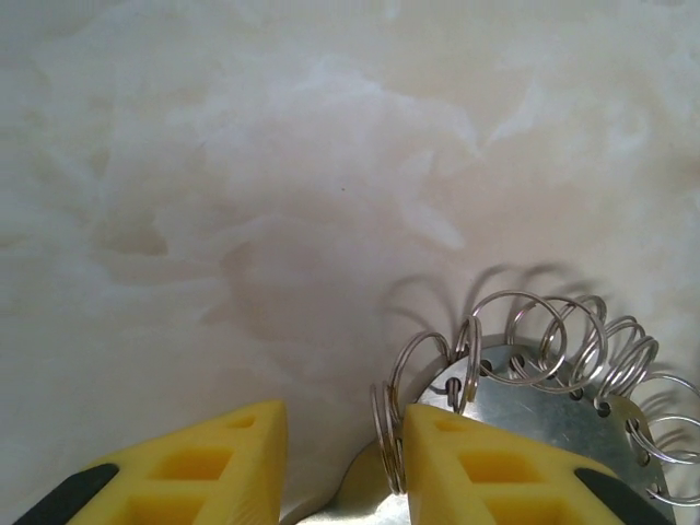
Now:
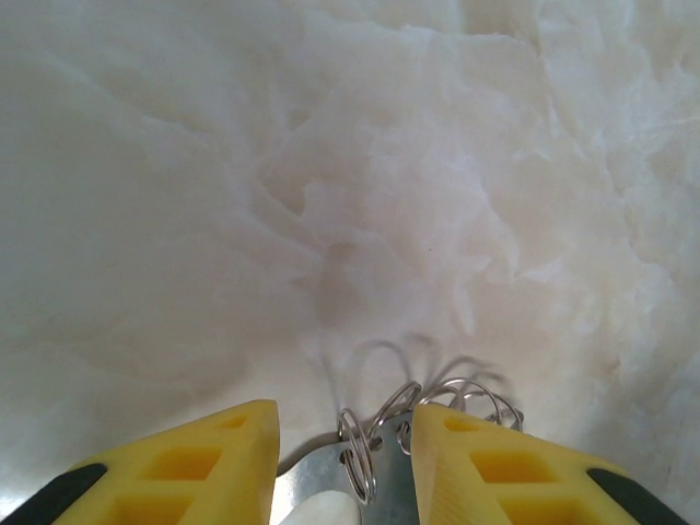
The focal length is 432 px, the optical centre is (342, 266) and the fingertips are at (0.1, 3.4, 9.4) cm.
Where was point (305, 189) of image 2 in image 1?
[156, 223]
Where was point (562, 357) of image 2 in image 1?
[616, 195]
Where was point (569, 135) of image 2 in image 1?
out of view
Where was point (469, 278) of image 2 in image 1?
[417, 188]
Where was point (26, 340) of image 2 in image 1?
out of view
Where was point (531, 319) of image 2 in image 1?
[536, 182]
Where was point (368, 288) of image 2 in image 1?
[293, 275]
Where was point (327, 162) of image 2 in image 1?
[160, 182]
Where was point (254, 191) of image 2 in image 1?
[105, 262]
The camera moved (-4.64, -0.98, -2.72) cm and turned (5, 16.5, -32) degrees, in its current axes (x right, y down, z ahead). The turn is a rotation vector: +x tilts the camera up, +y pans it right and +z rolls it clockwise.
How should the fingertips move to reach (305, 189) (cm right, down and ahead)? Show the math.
Match in image 1: (156, 223)
Lens distortion: small
With the camera's turn undone = (156, 223) rotated by (-5, -16.5, 32) degrees = (48, 111)
Parallax in x = 48 - 305 = -257 px
Pixels from centre = 48 - 342 = -294 px
Depth = (focal length * move right - pixels from centre * move ahead) / parallax = (432 * (-4.64) - (-294) * (-2.72)) / (-257) = (-2004.48 - 799.68) / (-257) = -2804.16 / (-257) = 10.9 cm
Right of the camera = (x - centre x) * depth / focal length = (305 - 342) * 10.9 / 432 = -0.9 cm
Down from the camera = (y - centre y) * depth / focal length = (189 - 266) * 10.9 / 432 = -1.9 cm
From the fingertips = (right, down, depth) - fingertips = (-0.9, -1.9, 10.9) - (0.1, 3.4, 9.4) = (-1.0, -5.3, 1.5) cm
Would the fingertips close on that exact spot? no
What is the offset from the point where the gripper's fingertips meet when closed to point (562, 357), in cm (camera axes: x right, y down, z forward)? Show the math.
Match in image 1: (616, 195)
Lens distortion: small
With the camera's turn undone = (616, 195) rotated by (-5, -16.5, 32) degrees = (458, 343)
Parallax in x = 458 - 562 = -104 px
Pixels from centre = 458 - 342 = 116 px
Depth = (focal length * move right - pixels from centre * move ahead) / parallax = (432 * (-4.64) - 116 * (-2.72)) / (-104) = (-2004.48 - (-315.52)) / (-104) = -1688.96 / (-104) = 16.2 cm
Right of the camera = (x - centre x) * depth / focal length = (562 - 342) * 16.2 / 432 = 8.2 cm
Down from the camera = (y - centre y) * depth / focal length = (357 - 266) * 16.2 / 432 = 3.4 cm
From the fingertips = (right, down, depth) - fingertips = (8.2, 3.4, 16.2) - (0.1, 3.4, 9.4) = (8.1, 0.0, 6.8) cm
Would the fingertips close on that exact spot? no
